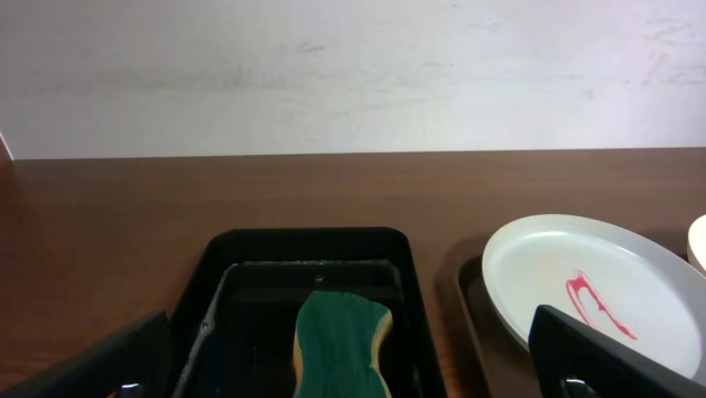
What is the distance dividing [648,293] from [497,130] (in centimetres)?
35.9

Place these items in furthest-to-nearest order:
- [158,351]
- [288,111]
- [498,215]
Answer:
[288,111] → [498,215] → [158,351]

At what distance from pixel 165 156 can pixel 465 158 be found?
514mm

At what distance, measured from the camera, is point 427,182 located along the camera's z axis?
536 millimetres

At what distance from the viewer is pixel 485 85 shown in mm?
583

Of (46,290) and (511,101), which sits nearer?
(46,290)

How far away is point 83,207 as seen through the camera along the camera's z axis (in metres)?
0.482

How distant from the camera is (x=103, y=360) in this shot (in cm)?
7.0

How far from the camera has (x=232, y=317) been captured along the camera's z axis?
31.4cm

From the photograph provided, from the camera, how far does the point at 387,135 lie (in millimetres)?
620

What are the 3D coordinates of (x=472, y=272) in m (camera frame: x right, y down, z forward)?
(0.119, 0.074, 0.362)

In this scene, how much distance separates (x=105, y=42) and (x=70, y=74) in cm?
8.4

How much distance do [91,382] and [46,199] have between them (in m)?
0.580

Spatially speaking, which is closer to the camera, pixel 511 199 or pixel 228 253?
pixel 228 253

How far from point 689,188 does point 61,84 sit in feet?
3.125

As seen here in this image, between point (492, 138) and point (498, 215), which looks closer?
point (498, 215)

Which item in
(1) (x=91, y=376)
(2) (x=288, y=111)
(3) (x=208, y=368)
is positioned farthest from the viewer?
(2) (x=288, y=111)

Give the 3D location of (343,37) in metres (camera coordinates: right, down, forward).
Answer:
(-0.014, -0.241, 0.542)

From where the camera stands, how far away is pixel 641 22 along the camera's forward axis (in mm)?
541

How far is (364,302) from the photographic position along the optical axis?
284 millimetres

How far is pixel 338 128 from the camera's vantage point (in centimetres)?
61.2

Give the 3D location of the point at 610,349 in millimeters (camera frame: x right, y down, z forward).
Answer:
(49, 29, 69)

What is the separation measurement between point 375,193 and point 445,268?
0.557ft
